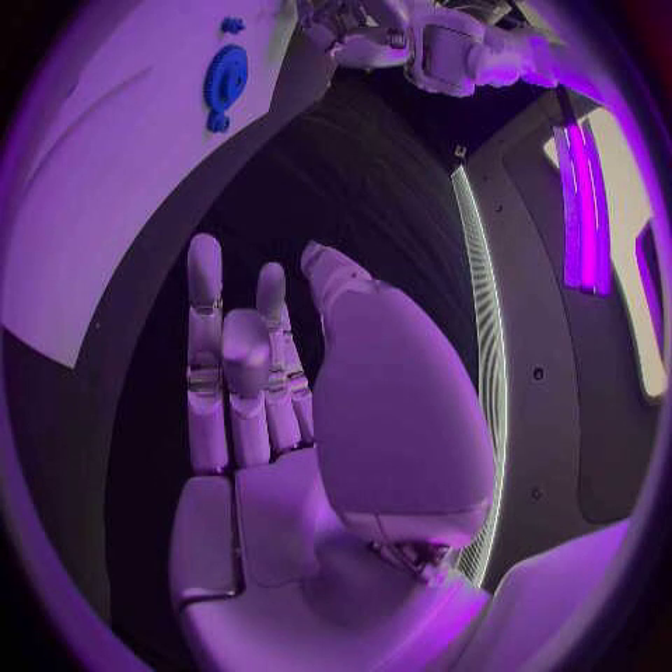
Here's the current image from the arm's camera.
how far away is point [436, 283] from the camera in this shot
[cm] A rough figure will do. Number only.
124
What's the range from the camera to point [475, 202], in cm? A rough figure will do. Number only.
171
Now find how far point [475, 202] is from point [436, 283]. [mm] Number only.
1522
